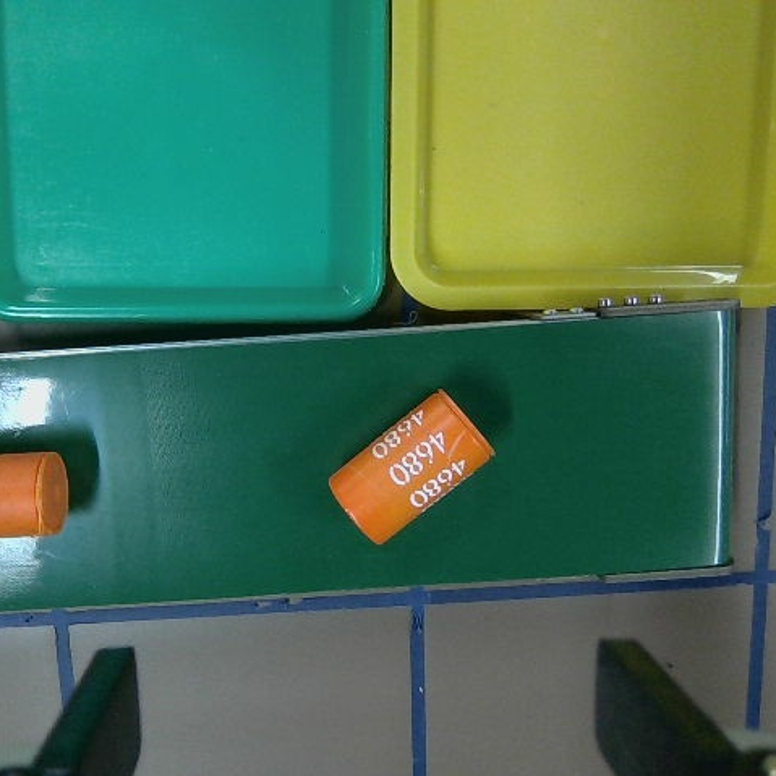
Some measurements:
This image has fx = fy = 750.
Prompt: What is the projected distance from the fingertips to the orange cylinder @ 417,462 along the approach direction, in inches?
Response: Projected onto the approach axis, the distance from the fingertips to the orange cylinder @ 417,462 comes to 9.4 inches.

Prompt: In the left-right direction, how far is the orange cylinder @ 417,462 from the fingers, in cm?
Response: With respect to the gripper tips, the lateral displacement of the orange cylinder @ 417,462 is 4.6 centimeters right.

